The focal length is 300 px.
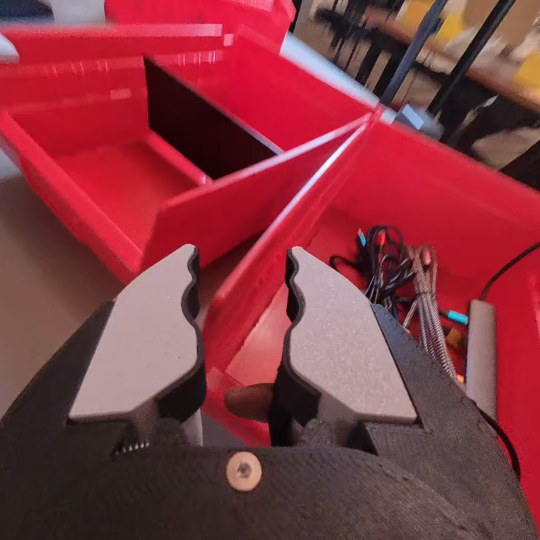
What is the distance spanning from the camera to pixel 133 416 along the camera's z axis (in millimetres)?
60

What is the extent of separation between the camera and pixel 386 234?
30.1 cm

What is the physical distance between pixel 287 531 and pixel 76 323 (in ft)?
0.649

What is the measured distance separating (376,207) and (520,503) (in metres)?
0.313

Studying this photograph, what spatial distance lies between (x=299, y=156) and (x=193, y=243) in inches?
3.83

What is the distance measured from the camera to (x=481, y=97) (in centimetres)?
144.7

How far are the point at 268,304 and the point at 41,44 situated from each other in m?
0.269

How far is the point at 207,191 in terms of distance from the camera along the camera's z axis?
0.504 ft

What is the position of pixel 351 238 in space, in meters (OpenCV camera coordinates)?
(0.086, -0.036, 0.330)

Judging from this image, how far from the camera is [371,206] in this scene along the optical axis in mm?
340

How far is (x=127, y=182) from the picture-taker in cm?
27.7

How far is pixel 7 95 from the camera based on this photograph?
20.8cm

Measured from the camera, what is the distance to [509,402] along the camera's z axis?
230mm

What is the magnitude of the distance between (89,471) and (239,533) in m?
0.026

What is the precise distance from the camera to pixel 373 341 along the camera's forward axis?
0.273 ft

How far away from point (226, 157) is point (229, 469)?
0.261 meters

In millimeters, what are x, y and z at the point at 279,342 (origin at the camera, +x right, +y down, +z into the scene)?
(6, 53, 225)

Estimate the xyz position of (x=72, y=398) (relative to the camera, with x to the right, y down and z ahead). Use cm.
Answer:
(-4.4, 2.8, 6.2)
